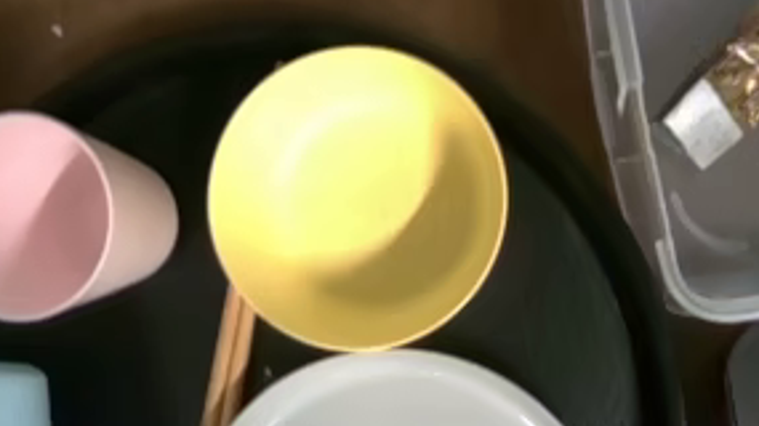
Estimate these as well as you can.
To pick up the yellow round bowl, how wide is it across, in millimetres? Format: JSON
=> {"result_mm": 125}
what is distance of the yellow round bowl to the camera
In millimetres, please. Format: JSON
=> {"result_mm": 382}
